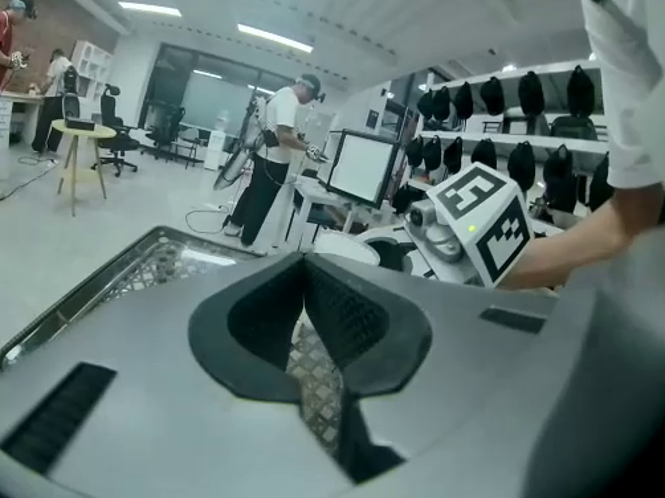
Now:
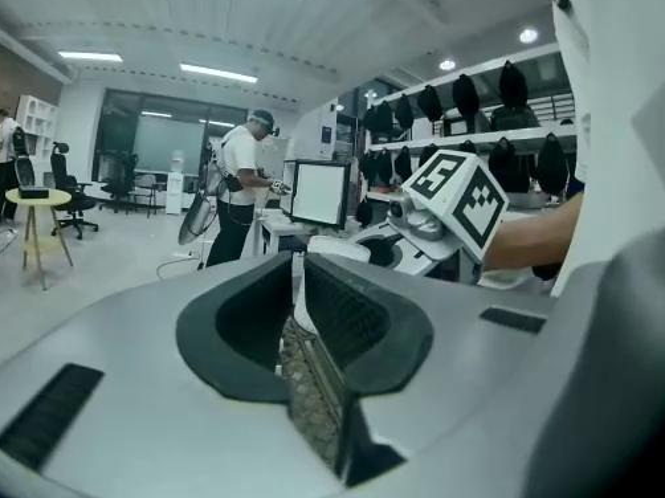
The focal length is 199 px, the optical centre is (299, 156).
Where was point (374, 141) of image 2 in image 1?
[426, 127]
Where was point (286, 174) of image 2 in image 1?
[330, 143]
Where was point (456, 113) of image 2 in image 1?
[518, 111]
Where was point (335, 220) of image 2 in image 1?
[373, 197]
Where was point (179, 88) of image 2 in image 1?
[233, 50]
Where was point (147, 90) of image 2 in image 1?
[202, 49]
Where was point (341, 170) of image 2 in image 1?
[389, 147]
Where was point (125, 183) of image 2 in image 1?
[169, 133]
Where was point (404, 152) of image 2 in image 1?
[457, 143]
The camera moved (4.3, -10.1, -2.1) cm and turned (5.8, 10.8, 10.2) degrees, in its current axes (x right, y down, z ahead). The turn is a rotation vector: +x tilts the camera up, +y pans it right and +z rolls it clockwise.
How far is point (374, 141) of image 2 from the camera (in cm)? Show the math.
Match in image 1: (426, 127)
Lens distortion: too large to triangulate
Depth by eye ≈ 173.9 cm
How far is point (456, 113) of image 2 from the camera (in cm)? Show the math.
Match in image 1: (518, 111)
Lens distortion: too large to triangulate
Depth by eye ≈ 113.5 cm
